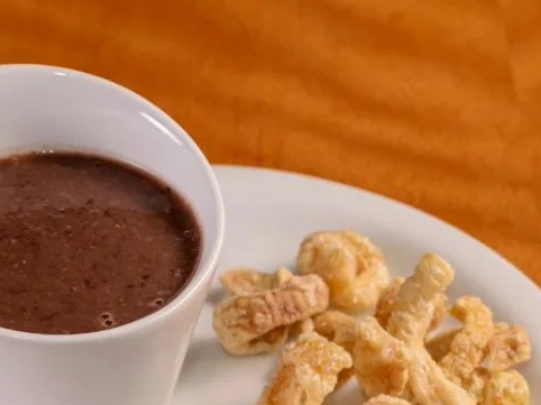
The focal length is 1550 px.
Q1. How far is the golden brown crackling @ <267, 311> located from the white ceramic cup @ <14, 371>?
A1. 0.083m

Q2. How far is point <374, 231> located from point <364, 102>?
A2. 0.092m

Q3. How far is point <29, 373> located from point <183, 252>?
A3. 0.052m

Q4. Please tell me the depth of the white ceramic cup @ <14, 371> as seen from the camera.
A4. 0.314m

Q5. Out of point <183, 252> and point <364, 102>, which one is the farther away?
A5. point <364, 102>

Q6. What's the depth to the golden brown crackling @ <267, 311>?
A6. 0.375m

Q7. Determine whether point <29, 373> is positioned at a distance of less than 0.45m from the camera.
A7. yes

